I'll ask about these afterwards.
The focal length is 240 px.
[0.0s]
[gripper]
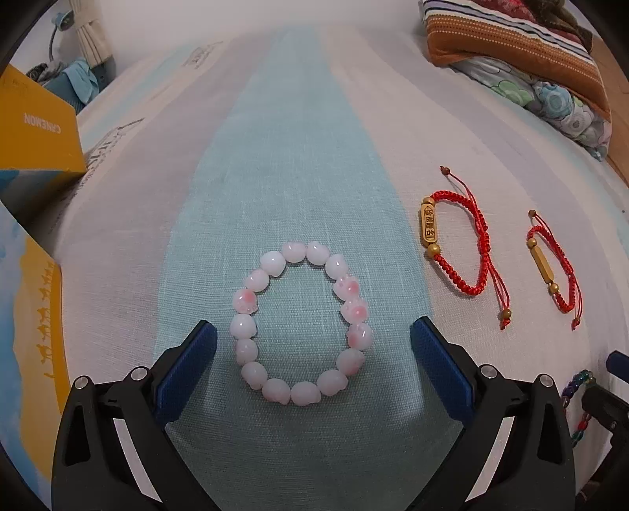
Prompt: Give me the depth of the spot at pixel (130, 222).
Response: 14cm

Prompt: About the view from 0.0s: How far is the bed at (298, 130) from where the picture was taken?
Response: 20cm

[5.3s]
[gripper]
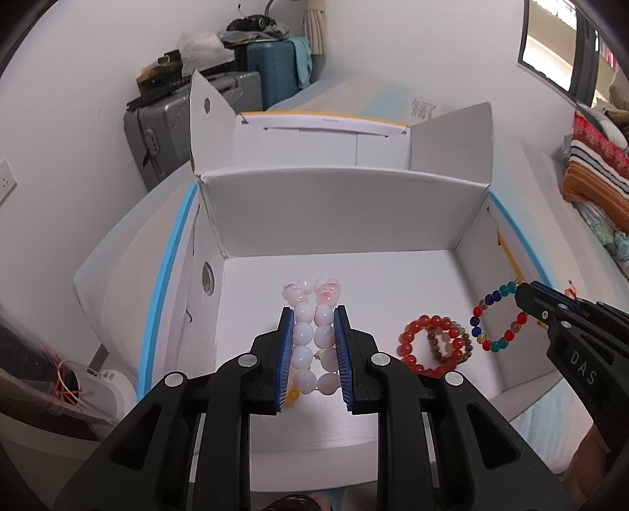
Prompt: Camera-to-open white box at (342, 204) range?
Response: 24cm

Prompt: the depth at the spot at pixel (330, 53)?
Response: 90cm

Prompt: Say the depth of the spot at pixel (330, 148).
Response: 41cm

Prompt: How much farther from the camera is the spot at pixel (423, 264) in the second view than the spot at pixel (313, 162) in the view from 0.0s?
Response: 13cm

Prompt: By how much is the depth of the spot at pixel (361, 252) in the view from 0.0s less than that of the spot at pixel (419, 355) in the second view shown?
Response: 10cm

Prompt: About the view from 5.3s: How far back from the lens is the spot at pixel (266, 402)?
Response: 6cm

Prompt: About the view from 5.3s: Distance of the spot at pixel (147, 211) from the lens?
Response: 37cm

